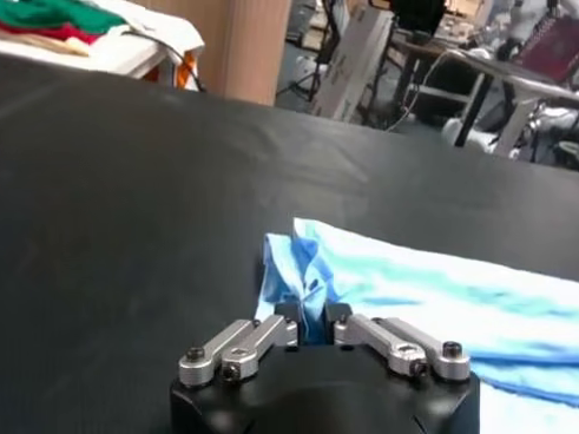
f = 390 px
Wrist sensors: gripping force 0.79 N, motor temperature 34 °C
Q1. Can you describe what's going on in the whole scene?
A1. A gripper with silver linkages is holding a bunched-up part of a light blue cloth that lies on a black surface. Behind it is a cluttered room with tables and equipment, and green and red fabric sits on a white surface at the upper left.

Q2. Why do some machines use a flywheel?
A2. A flywheel stores rotational energy and helps keep the machine's speed steady.

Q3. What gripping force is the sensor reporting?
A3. 0.79 N

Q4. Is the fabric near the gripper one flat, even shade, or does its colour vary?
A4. Its colour varies, with pale, almost white areas and deeper blue areas along its folds.

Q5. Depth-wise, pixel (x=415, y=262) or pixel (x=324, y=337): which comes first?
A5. pixel (x=324, y=337)

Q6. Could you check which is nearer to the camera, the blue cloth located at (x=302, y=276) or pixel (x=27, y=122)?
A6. the blue cloth located at (x=302, y=276)

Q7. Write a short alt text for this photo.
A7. A robot gripper pinches one end of a light blue cloth on a black tabletop.

